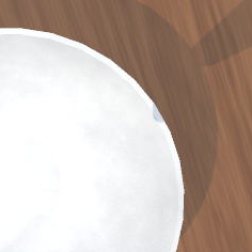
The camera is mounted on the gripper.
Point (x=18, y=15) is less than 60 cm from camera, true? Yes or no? Yes.
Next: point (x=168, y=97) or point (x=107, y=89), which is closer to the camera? Point (x=107, y=89).
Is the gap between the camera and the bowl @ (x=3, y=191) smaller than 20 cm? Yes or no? No.
